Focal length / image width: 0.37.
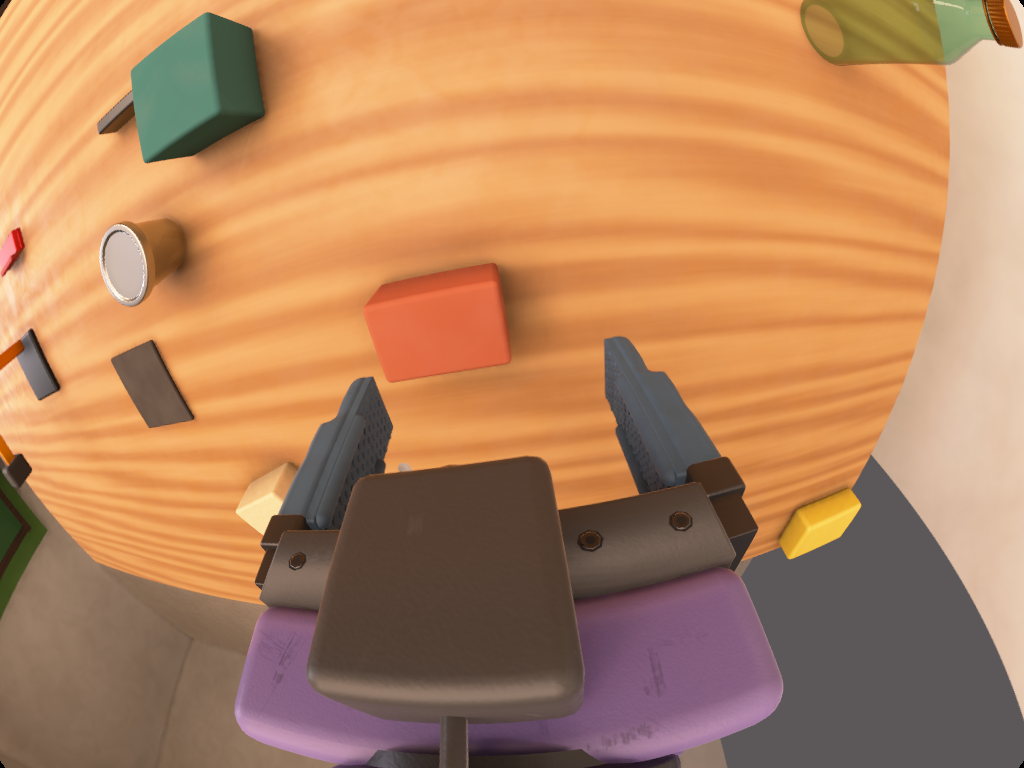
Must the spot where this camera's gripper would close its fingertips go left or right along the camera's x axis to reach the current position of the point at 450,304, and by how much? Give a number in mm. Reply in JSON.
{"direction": "left", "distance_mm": 29}

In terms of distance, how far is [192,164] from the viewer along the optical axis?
195 millimetres

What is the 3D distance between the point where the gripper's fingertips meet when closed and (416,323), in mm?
102

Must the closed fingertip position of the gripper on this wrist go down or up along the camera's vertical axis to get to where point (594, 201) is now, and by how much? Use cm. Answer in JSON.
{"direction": "up", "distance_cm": 12.9}

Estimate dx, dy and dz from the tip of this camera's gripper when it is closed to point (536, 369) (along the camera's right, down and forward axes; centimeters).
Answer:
(2.9, -1.3, 16.1)

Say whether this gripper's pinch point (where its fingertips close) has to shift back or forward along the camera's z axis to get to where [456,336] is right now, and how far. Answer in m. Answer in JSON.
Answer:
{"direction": "forward", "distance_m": 0.086}

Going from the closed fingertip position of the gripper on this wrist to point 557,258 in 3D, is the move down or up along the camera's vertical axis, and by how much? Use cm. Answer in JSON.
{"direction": "up", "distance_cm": 9.2}

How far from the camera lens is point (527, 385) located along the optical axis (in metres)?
0.327

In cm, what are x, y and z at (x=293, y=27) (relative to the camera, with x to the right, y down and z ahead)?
(-15.4, -25.1, 15.3)

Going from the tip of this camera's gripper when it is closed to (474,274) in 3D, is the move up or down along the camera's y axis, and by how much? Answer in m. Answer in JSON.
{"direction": "up", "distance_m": 0.073}

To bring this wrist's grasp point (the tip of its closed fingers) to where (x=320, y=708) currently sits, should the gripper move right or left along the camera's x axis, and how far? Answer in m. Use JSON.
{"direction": "left", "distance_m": 0.022}

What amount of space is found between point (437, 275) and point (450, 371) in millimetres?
68

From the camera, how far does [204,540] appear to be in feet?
1.531

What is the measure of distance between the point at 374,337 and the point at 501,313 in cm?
8.5

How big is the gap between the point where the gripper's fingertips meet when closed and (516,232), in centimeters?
14.6

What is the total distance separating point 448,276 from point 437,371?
0.214ft

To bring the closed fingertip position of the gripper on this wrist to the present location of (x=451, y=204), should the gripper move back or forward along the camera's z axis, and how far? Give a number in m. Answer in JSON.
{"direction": "forward", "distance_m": 0.084}

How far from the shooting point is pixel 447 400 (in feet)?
1.087

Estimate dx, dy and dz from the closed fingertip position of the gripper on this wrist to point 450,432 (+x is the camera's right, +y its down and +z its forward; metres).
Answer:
(-0.049, 0.045, 0.193)

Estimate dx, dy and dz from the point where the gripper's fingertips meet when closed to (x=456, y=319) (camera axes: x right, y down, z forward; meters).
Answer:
(-0.026, -0.041, 0.079)
